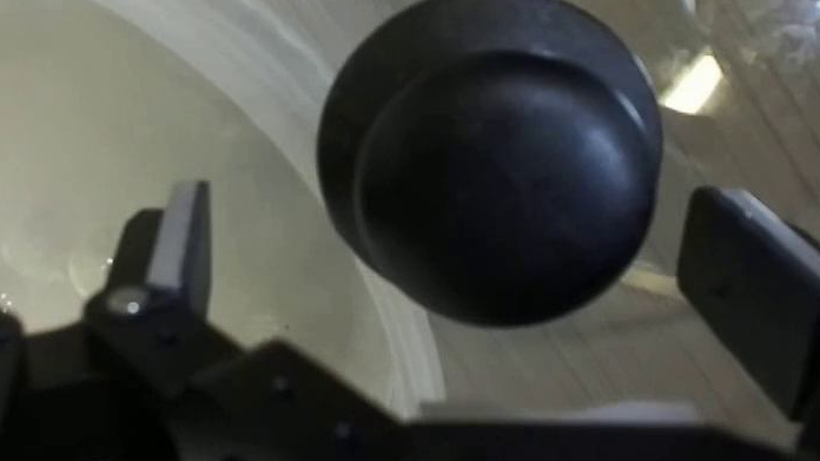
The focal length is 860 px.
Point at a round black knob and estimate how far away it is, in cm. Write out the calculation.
Position in the image: (491, 119)
Edges: (319, 132), (656, 178)
Size in pixels = √((656 - 319)² + (178 - 132)²) = 340 px
Physical size ≈ 5.9 cm
Depth = focal length × physical size / size in pixels = 860 × 5.9 / 340 = 14.9 cm
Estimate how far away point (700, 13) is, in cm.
20.0
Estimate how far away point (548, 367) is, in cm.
26.1
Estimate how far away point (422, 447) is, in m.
0.08
